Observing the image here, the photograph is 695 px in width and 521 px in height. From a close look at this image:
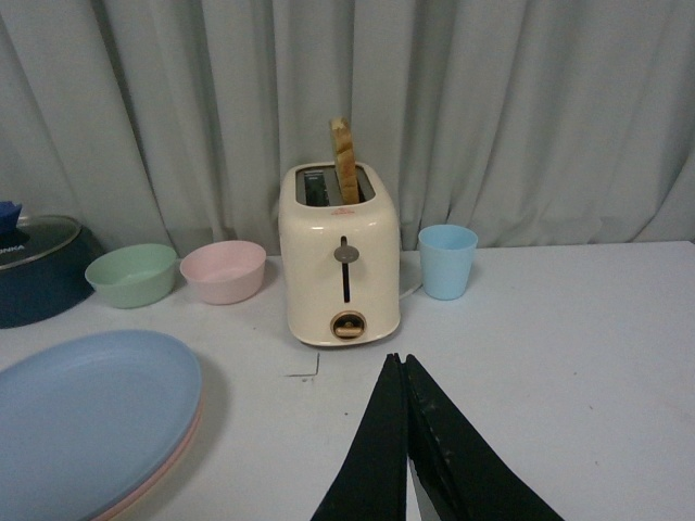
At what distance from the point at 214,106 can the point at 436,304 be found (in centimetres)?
39.8

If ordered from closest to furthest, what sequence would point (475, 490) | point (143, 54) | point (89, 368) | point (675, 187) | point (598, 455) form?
point (475, 490) → point (598, 455) → point (89, 368) → point (143, 54) → point (675, 187)

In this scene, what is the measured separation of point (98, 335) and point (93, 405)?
0.085m

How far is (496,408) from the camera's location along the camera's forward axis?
1.389 ft

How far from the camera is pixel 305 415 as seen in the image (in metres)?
0.418

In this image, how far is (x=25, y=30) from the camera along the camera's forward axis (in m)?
0.504

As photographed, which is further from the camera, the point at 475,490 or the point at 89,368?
the point at 89,368

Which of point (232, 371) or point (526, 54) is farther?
point (526, 54)

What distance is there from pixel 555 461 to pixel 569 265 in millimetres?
380

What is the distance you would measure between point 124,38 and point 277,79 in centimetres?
19.4

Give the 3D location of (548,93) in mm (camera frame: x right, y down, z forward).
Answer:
(268, -230, 573)

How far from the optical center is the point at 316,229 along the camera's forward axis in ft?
1.409

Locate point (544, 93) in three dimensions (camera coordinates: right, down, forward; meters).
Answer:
(0.262, -0.229, 0.572)

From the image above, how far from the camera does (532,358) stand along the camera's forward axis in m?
0.485

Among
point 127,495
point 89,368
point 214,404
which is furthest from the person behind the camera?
point 89,368

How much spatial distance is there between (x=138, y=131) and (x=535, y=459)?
621 mm

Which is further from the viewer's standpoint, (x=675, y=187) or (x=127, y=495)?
(x=675, y=187)

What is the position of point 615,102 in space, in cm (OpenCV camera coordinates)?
(35.9, -22.0, 57.6)

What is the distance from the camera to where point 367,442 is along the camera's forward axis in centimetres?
7.1

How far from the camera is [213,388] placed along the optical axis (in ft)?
1.504

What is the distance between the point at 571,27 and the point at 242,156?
45.1 cm

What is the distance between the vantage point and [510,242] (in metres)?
0.716

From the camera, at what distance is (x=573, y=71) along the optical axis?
55.2 cm
